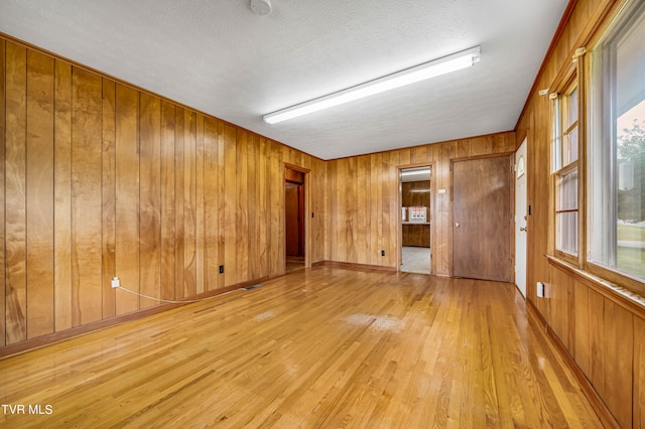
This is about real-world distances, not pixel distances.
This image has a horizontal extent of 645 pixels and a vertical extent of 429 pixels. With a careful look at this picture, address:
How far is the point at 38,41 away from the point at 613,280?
4338 millimetres

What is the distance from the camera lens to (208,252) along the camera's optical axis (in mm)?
3430

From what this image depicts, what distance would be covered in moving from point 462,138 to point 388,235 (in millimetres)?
2310

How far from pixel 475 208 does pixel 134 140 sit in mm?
5230

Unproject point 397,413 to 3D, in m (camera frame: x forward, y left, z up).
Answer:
(1.33, -0.42, -1.11)

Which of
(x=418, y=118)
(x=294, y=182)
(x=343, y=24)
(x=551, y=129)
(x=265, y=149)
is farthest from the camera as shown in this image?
(x=294, y=182)

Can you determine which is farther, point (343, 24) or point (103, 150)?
point (103, 150)

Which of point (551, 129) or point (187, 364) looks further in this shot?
point (551, 129)

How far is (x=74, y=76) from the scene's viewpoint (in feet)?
7.50

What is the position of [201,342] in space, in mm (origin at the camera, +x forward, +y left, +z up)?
(2141, 1086, -1149)

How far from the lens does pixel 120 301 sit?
256cm

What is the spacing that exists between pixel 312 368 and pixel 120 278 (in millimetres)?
2296

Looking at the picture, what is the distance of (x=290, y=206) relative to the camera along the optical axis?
725 cm

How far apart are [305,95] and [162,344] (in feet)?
9.67

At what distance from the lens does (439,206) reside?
15.3 ft

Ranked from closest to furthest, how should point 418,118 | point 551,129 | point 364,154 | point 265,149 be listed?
point 551,129 < point 418,118 < point 265,149 < point 364,154

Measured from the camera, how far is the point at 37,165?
2.10 metres

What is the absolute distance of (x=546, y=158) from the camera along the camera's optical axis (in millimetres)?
2312

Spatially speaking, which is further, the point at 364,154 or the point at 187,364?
the point at 364,154

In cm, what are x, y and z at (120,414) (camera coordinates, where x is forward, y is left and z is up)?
(135, 114, -113)

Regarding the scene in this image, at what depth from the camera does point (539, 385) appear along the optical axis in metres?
1.55

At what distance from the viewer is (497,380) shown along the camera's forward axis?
5.26 feet

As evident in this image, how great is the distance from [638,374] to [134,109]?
4.29 m
